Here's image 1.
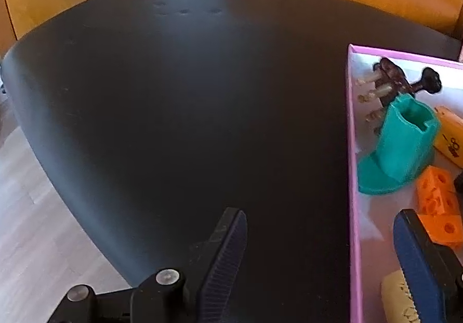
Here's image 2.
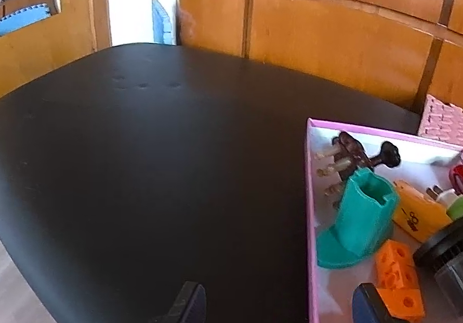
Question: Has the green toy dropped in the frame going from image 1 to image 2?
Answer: yes

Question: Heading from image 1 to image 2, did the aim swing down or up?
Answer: up

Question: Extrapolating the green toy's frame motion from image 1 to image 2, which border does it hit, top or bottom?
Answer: bottom

